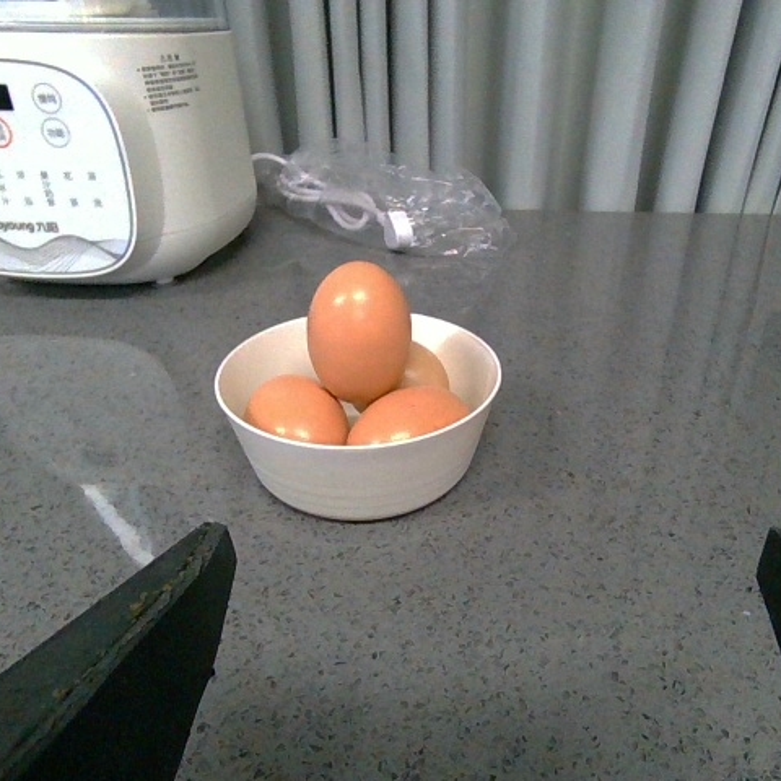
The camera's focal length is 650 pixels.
From fingertips to the top egg at 357,331, what's the distance?
A: 33.8 cm B: 7.8 cm C: 3.8 cm D: 16.3 cm
Answer: D
Given the gripper's current pointing direction, how far ahead of the fingertips is the white bowl at 357,464?
A: 17.1 cm B: 10.9 cm
Answer: B
Should the jaws be shifted right to match up with the white bowl at 357,464?
A: Yes B: No
Answer: B
